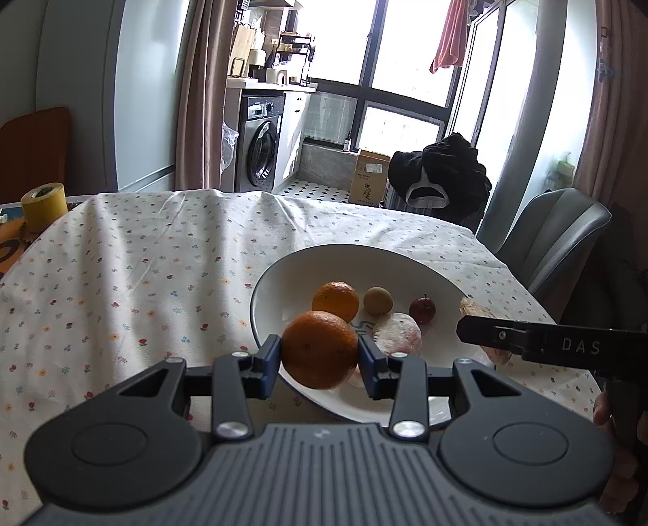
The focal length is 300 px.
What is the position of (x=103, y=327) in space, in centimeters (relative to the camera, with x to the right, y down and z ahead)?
(-17.4, 4.6, 19.3)

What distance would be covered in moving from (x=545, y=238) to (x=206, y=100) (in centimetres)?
140.1

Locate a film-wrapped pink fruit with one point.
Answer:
[399,334]

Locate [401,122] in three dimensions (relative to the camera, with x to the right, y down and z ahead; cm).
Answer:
(73.4, -133.8, 242.5)

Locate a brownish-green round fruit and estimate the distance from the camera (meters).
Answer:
(378, 300), 0.268 meters

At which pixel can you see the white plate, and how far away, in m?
(284, 275), 0.259 m

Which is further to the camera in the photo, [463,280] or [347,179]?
[347,179]

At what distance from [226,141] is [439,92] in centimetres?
196.0

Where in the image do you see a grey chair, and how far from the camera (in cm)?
(555, 239), 85.4 cm

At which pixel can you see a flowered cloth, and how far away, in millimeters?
(142,263), 281 millimeters

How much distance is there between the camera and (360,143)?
2.615m

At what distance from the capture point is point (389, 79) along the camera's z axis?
87.17 inches

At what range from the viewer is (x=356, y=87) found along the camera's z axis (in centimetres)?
231.8

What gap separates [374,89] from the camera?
7.520 ft

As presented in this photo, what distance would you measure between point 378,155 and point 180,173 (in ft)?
5.830

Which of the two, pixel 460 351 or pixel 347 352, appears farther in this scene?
pixel 460 351

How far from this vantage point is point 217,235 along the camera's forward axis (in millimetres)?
336

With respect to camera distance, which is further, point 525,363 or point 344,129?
point 344,129

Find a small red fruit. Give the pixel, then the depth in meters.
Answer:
(422, 310), 0.269 meters

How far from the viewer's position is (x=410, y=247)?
1.369ft

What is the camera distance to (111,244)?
0.282 m

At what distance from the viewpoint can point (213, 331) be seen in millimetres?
227

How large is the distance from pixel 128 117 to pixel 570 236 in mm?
1441
